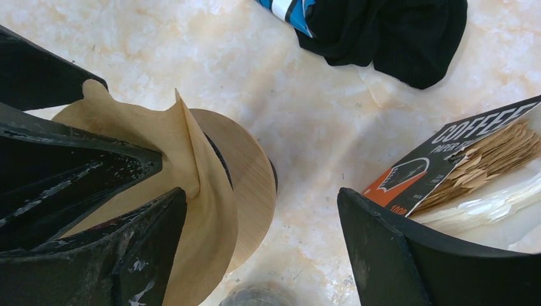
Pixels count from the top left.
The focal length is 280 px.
Prompt: Distance from camera: which is greater, the spot at (443, 19) or the spot at (241, 41)?
Response: The spot at (241, 41)

Prompt: Of the two, the spot at (390, 133) and the spot at (427, 230), which is closest to the camera?
Response: The spot at (427, 230)

Prompt: Does the spot at (328, 206) lie beyond 0.1 m of the camera?
Response: Yes

Prompt: what's the real distance the spot at (283, 190) to the spot at (504, 51)
Response: About 0.285 m

